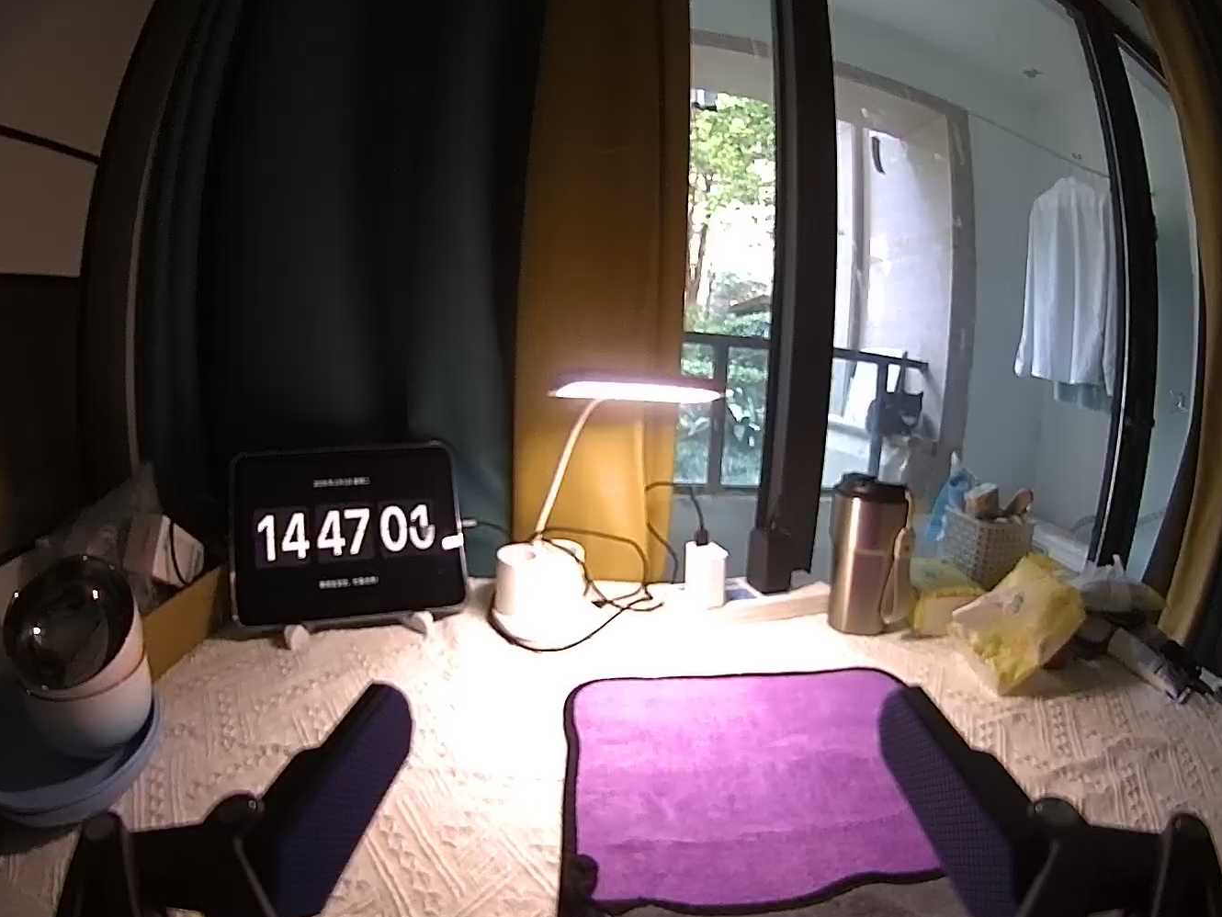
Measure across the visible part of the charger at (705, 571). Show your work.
Physical size ≈ 6.7 cm
Edges: (705, 608), (706, 543)
Size in the image = √((706 − 705)² + (608 − 543)²) = 65 px
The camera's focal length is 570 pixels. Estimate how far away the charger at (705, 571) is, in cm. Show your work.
Distance from the camera = focal length × physical size ÷ size in the image = 570 × 6.7 ÷ 65 = 58.8 cm
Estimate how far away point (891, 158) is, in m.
1.969
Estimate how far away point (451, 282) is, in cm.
51.5
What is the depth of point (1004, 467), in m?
2.225
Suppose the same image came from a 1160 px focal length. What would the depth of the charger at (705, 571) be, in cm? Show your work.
Distance from the camera = focal length × physical size ÷ size in the image = 1160 × 6.7 ÷ 65 = 119.6 cm
